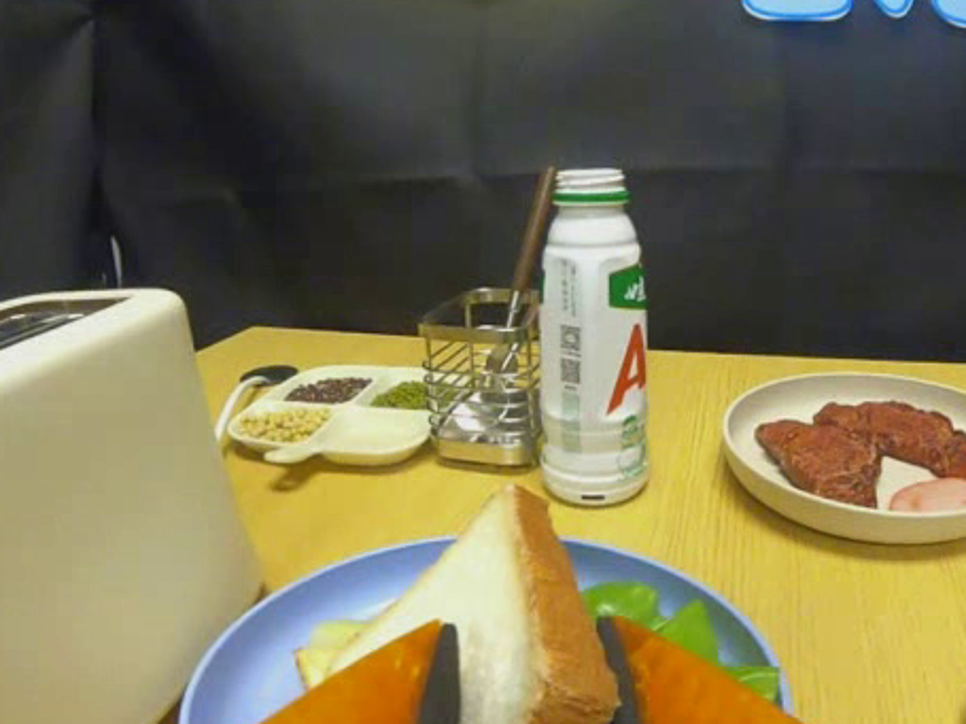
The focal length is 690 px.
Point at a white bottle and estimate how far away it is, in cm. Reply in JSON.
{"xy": [593, 266], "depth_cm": 34.6}
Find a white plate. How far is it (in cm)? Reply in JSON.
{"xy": [801, 393], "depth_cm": 47.2}
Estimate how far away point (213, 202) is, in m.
0.74
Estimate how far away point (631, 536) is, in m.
0.35
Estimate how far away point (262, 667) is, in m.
0.23
